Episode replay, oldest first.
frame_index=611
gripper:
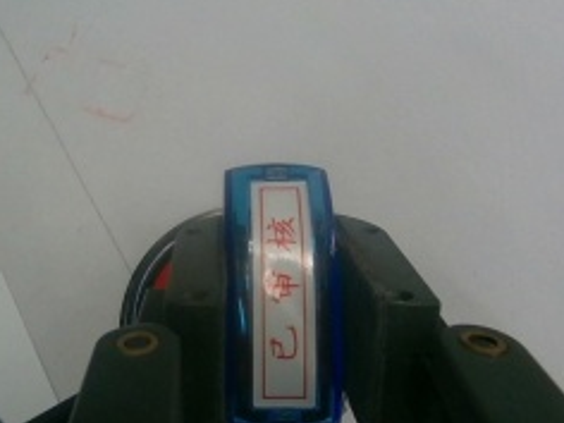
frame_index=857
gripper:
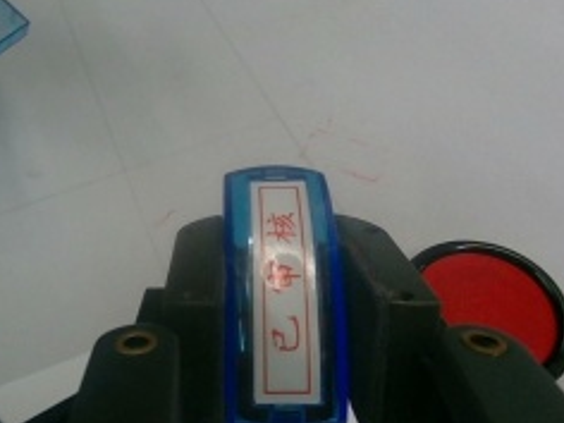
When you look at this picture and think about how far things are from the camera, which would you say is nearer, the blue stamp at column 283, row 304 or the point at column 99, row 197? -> The blue stamp at column 283, row 304.
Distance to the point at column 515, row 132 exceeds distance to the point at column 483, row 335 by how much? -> 0.218m.
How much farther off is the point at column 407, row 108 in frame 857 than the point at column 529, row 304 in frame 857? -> 0.086m.
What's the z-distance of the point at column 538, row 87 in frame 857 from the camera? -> 0.314m.
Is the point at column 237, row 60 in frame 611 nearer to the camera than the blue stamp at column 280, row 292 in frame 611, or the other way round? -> The blue stamp at column 280, row 292 in frame 611.
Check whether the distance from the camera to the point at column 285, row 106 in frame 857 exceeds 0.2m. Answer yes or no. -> Yes.
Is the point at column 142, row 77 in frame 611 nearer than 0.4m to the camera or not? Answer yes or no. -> Yes.
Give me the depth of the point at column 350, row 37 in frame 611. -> 0.206m.
